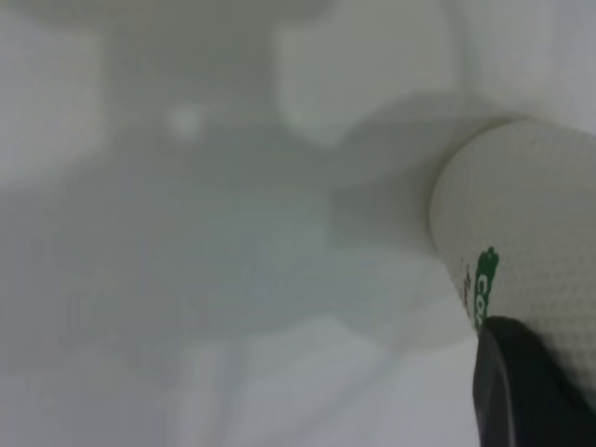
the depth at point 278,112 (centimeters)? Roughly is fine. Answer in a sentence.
It's 19 centimetres away.
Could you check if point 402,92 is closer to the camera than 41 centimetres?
yes
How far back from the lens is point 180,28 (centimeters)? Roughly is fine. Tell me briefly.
Looks like 17 centimetres.
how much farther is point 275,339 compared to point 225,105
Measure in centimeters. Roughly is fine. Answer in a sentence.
The gap is 3 centimetres.
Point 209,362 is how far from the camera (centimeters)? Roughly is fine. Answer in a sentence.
I'd say 21 centimetres.
